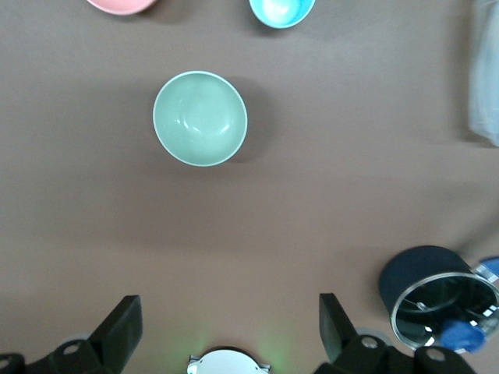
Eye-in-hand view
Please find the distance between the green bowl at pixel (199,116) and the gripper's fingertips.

13.8 inches, roughly.

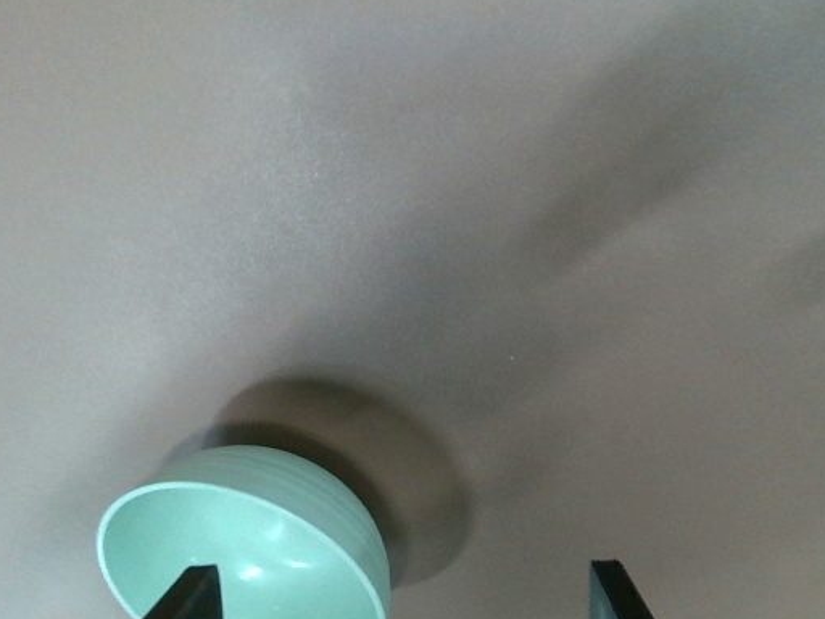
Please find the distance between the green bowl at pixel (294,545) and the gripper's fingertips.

7.0 inches, roughly.

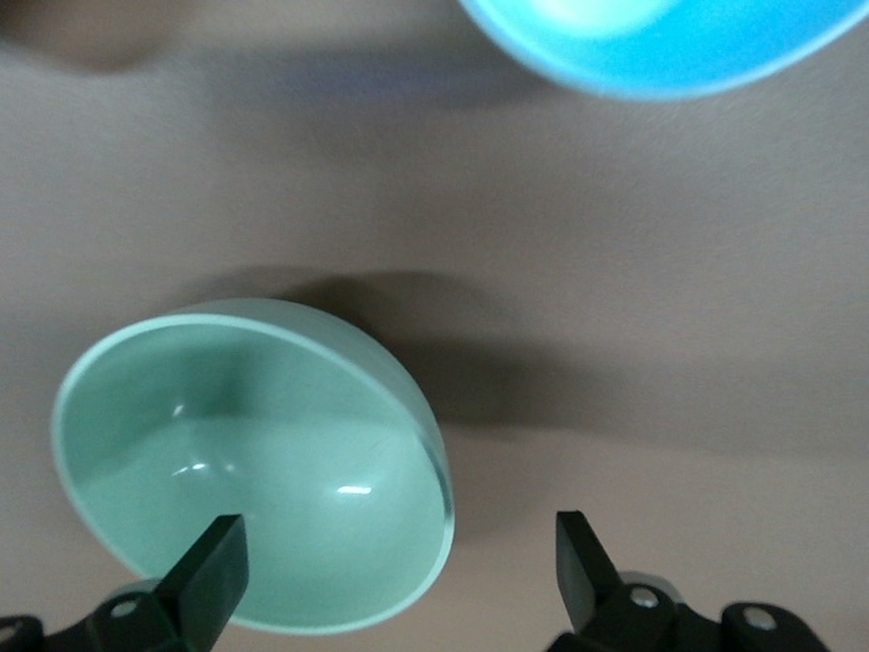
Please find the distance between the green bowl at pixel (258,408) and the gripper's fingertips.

3.5 inches, roughly.

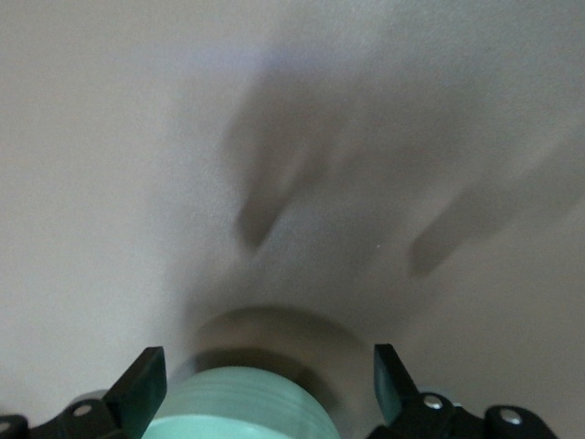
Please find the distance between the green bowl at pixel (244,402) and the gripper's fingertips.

1.6 inches, roughly.

